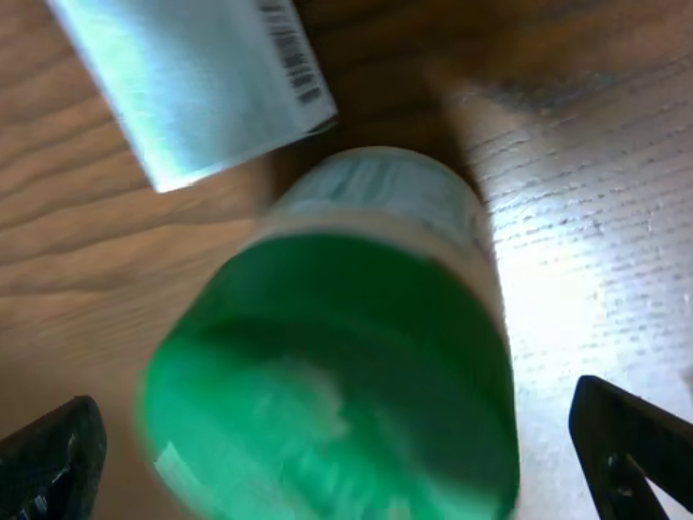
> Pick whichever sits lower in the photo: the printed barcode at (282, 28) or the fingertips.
the fingertips
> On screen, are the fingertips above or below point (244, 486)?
above
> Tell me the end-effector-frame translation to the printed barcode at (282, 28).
left by 1.0 cm, then up by 7.5 cm, then forward by 5.1 cm
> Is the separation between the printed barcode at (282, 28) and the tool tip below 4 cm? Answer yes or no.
no
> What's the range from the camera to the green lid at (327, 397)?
6.9 cm
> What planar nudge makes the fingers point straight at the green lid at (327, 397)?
right by 0.1 cm, then up by 2.4 cm
